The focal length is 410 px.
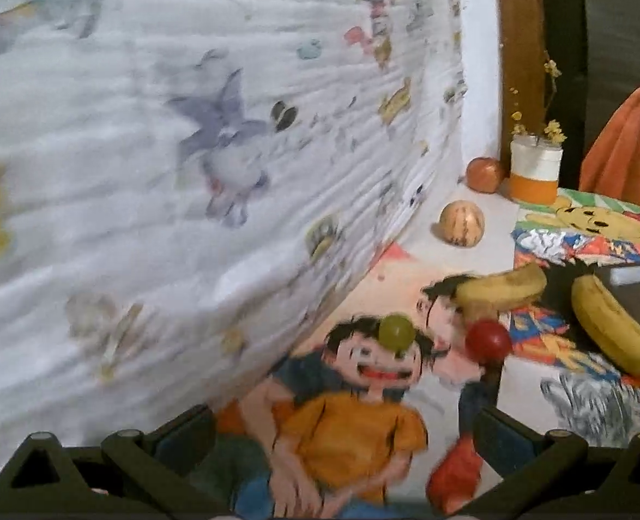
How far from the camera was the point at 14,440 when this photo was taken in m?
0.097

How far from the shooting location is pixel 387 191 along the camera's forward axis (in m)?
0.312

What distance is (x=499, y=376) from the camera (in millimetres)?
235

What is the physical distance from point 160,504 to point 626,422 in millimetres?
252

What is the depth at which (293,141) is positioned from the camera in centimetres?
19.5

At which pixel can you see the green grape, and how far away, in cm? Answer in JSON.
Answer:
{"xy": [396, 331], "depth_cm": 26.5}

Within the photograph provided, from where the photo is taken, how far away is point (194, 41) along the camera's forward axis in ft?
0.437

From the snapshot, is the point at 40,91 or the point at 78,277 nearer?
the point at 40,91

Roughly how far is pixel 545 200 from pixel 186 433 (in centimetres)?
61.2

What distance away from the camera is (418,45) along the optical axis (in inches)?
12.54

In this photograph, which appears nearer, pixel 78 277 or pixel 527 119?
pixel 78 277

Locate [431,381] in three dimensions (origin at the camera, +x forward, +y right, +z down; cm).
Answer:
(24.0, 7.0, 7.6)

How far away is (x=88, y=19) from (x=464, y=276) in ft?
1.164

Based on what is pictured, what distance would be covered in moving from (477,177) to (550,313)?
1.217ft

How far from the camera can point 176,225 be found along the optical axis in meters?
0.146

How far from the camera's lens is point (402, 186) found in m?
0.342

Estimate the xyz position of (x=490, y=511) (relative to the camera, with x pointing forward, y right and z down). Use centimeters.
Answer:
(5.7, 3.0, 4.4)

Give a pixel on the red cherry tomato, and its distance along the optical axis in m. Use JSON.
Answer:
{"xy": [488, 341], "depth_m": 0.241}

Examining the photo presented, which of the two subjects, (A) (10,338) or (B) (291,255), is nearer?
(A) (10,338)
